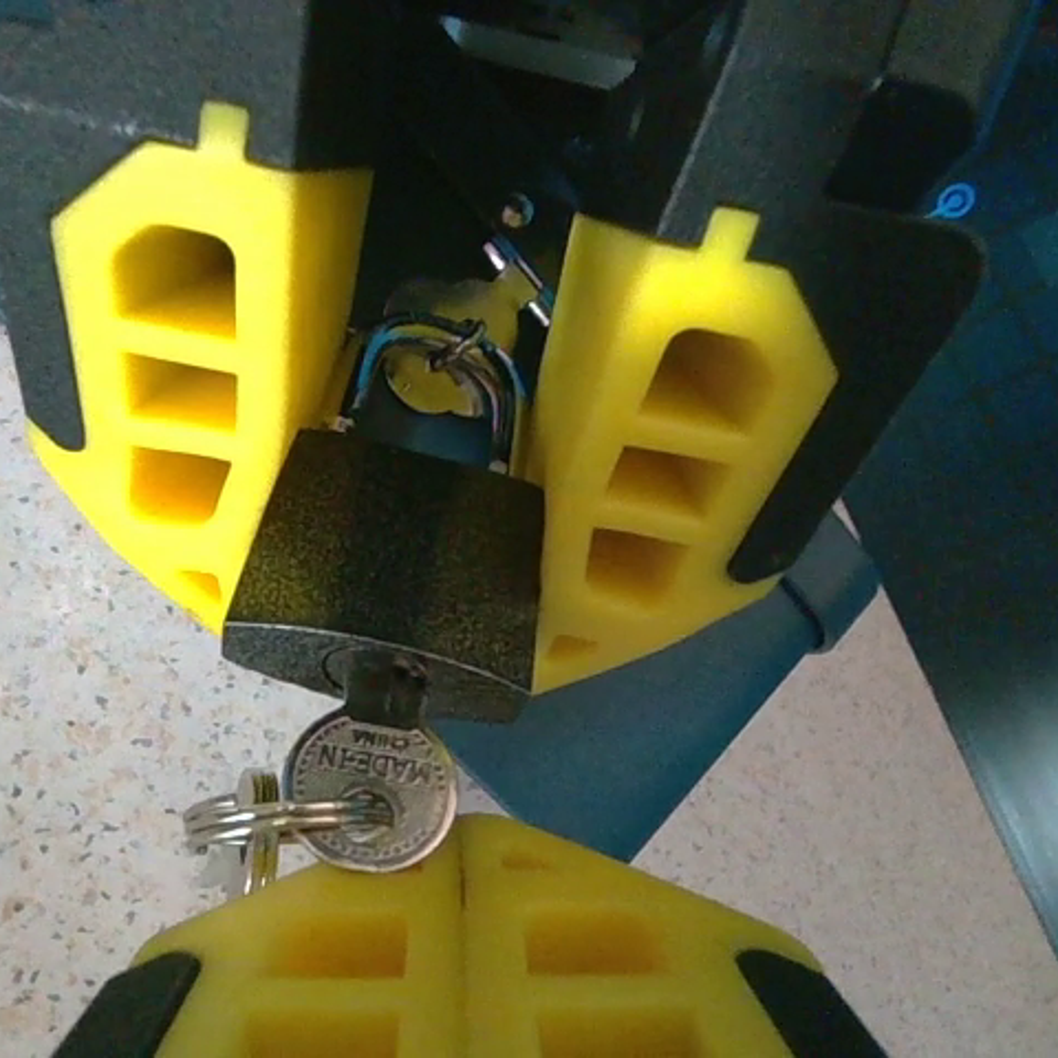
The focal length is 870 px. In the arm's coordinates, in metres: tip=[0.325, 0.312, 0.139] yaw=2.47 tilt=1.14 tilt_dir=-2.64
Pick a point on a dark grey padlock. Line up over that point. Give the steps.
Dark grey padlock: at (393, 565)
Going straight down, the gripper lands at: (70, 947)
Gap right in the picture ≈ -0.024 m (measured in the arm's xy plane; from this camera angle, the point appears right of the landing spot)
Gap up in the picture ≈ 0.021 m
Picture right, in the arm's axes = (cos(yaw), sin(yaw)) = (cos(2.47), sin(2.47)) = (-0.783, 0.622)
Picture up, in the arm's axes = (-sin(yaw), cos(yaw)) = (-0.622, -0.783)
Move = gap right × picture right + gap up × picture up = -0.024 × (-0.783, 0.622) + 0.021 × (-0.622, -0.783) = (0.006, -0.031) m
Goal = tip + move = (0.325, 0.312) + (0.006, -0.031) = (0.331, 0.281) m
Distance to move = √(0.006² + (-0.031)²) = 0.032 m
Lined up to begin with (within 0.02 m)? 0.032 ≥ 0.02, so no
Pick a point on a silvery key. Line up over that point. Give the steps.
Silvery key: at (369, 790)
Going straight down, the gripper lands at: (70, 947)
Gap right in the picture ≈ -0.020 m (measured in the arm's xy plane; from this camera angle, the point appears right of the landing spot)
Gap up in the picture ≈ 0.002 m
Picture right, in the arm's axes = (cos(yaw), sin(yaw)) = (cos(2.47), sin(2.47)) = (-0.783, 0.622)
Picture up, in the arm's axes = (-sin(yaw), cos(yaw)) = (-0.622, -0.783)
Move = gap right × picture right + gap up × picture up = -0.020 × (-0.783, 0.622) + 0.002 × (-0.622, -0.783) = (0.014, -0.014) m
Goal = tip + move = (0.325, 0.312) + (0.014, -0.014) = (0.339, 0.298) m
Distance to move = √(0.014² + (-0.014)²) = 0.01980 m
Lined up to begin with (within 0.02 m)? 0.01980 < 0.02, so yes
